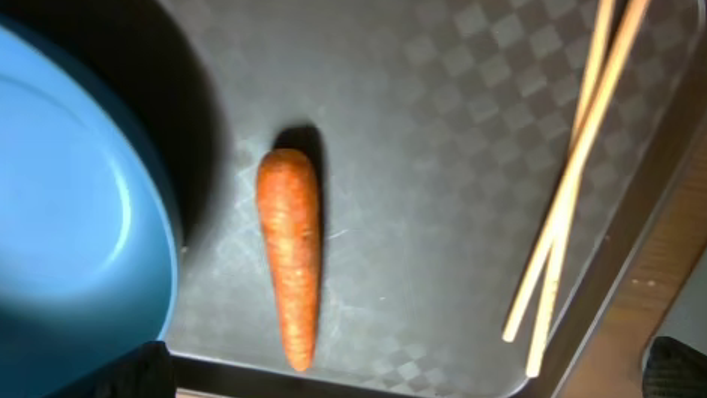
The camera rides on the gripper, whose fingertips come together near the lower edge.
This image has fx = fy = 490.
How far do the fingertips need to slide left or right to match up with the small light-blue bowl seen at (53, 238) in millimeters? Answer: The off-center distance of the small light-blue bowl seen at (53, 238) from the gripper centerline is 180 millimetres left.
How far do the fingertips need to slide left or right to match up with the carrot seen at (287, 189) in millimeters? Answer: The off-center distance of the carrot seen at (287, 189) from the gripper centerline is 50 millimetres left.
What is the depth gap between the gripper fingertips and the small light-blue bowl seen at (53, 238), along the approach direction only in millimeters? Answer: The forward offset of the small light-blue bowl seen at (53, 238) from the gripper's fingertips along the tool axis is 148 millimetres.
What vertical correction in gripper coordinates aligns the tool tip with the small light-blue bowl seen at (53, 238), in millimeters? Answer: The gripper's vertical error to the small light-blue bowl seen at (53, 238), expressed in its own frame, is 49 millimetres down.
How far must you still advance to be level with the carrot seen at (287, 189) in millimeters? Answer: Along the gripper's pointing direction, the carrot seen at (287, 189) lies ahead of the fingertips by 129 millimetres.
